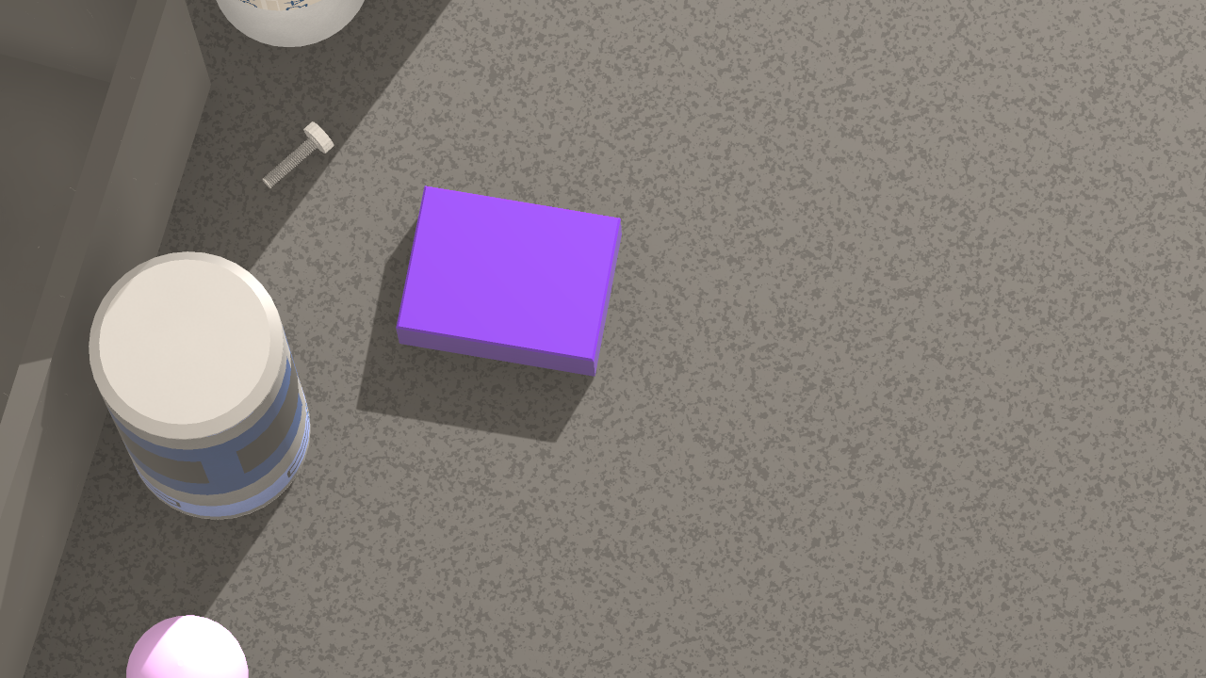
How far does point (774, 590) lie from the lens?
171.4 centimetres

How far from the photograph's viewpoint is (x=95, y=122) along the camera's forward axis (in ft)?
5.792

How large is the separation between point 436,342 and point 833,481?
15.2 cm

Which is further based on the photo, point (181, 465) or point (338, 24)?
point (338, 24)

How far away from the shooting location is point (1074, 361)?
1.735 m

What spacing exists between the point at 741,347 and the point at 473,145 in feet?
0.411

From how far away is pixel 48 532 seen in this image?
1689 millimetres

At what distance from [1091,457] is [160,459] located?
0.337 metres

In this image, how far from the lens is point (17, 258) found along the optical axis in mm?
1752

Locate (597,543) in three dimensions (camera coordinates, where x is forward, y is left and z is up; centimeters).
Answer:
(172.0, 0.2, -7.4)

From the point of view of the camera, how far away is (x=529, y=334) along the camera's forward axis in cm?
172.0

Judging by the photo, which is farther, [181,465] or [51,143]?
[51,143]

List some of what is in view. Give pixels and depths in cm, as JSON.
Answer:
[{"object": "box", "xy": [509, 281], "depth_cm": 172.6}]

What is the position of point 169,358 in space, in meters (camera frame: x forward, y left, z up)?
(1.616, 0.146, -0.007)

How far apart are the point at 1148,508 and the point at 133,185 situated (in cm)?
38.1

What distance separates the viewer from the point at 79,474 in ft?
5.634

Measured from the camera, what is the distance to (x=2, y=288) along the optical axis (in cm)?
174.9
